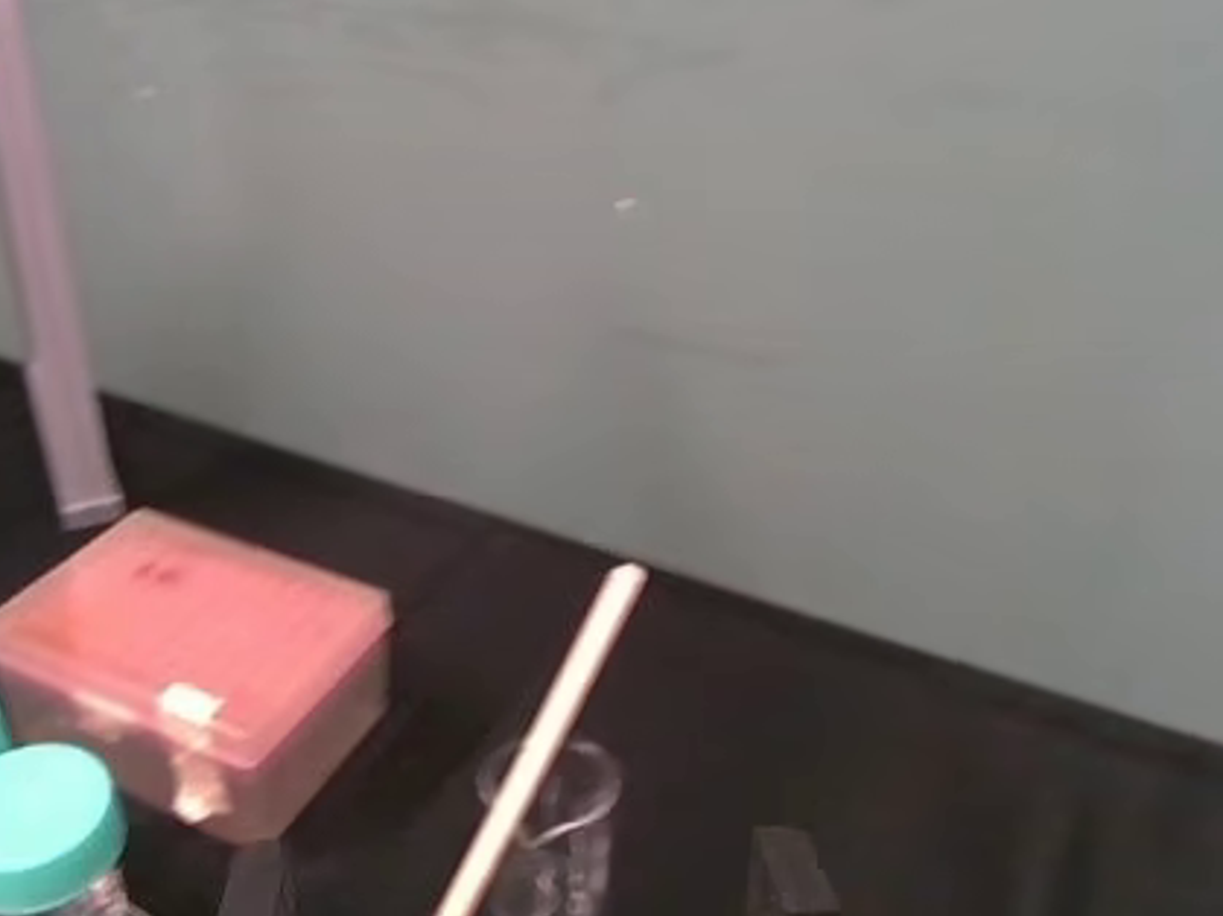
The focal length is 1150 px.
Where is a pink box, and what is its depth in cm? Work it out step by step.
Location: (205, 660)
Edges: (31, 586), (358, 742)
Span in pixels = √((358 - 31)² + (742 - 586)²) = 362 px
Actual span ≈ 12.8 cm
Distance = focal length × actual span / span in pixels = 1150 × 12.8 / 362 = 40.7 cm
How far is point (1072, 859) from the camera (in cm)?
37.1
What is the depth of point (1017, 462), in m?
0.689
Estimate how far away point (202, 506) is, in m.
0.550
